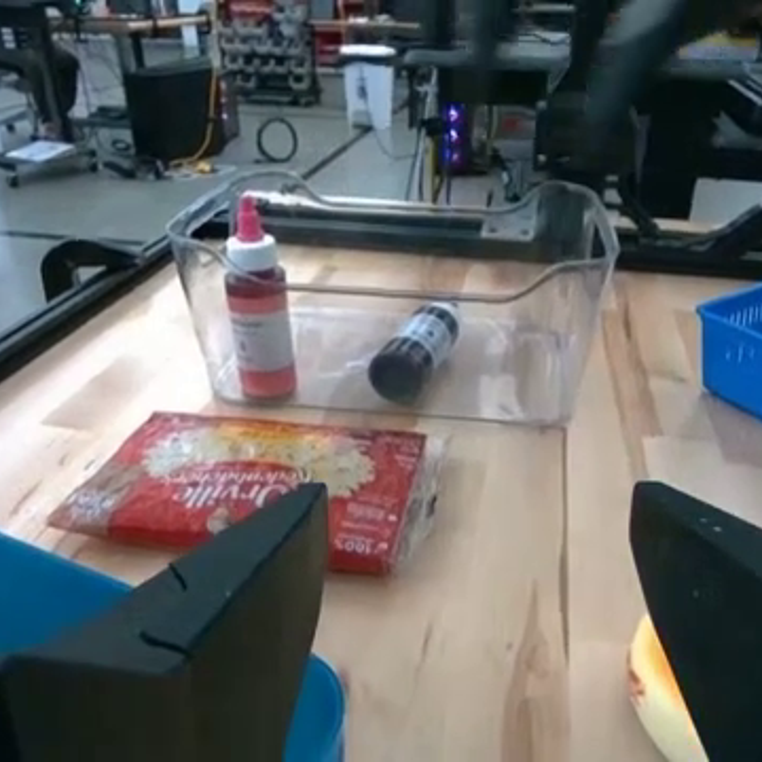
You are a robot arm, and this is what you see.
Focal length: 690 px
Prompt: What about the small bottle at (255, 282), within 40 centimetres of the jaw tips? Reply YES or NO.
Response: YES

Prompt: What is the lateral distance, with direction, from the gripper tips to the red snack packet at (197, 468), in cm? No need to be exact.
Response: left 12 centimetres

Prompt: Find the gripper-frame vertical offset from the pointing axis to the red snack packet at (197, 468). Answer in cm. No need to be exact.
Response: down 9 centimetres

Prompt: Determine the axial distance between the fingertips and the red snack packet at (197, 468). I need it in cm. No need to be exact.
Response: 20 centimetres

